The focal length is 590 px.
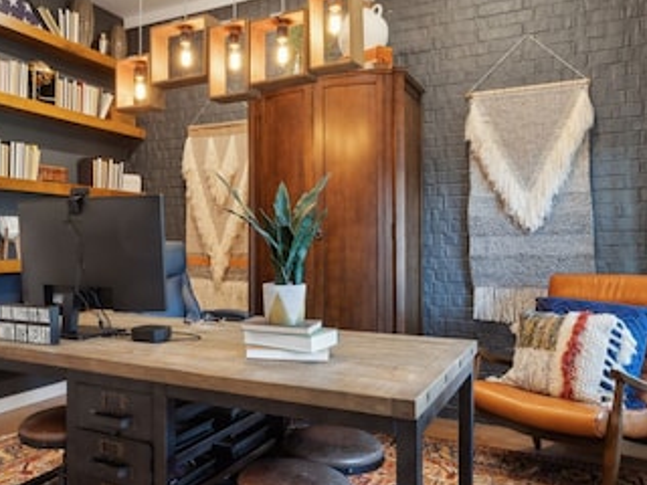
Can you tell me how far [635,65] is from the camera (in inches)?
139

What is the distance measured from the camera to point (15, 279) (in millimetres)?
3722

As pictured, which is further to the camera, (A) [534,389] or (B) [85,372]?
(A) [534,389]

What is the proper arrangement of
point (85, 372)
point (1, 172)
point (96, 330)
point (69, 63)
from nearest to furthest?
1. point (85, 372)
2. point (96, 330)
3. point (1, 172)
4. point (69, 63)

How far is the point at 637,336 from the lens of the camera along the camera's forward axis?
2.86 metres

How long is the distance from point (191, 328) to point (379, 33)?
211 centimetres

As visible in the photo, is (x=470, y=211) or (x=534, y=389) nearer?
(x=534, y=389)

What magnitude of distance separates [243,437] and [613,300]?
2.00 metres

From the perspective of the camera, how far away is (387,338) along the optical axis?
83.8 inches

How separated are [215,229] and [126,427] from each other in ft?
9.44

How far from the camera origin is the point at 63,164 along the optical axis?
13.6 feet

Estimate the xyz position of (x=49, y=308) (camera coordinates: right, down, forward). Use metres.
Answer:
(-0.91, 0.22, 1.84)

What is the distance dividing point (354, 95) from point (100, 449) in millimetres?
2496

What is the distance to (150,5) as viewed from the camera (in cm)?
460

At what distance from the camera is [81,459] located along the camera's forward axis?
1685 mm

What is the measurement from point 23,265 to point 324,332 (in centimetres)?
119

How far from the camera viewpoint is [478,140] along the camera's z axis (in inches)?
147

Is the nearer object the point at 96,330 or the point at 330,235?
the point at 96,330

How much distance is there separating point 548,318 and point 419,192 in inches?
46.4

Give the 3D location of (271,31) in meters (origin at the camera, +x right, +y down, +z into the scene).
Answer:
(-0.22, -0.86, 2.40)

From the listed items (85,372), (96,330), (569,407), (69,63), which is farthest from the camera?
(69,63)

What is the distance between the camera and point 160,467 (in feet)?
5.20

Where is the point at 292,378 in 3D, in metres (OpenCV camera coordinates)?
(-0.09, 0.34, 1.46)
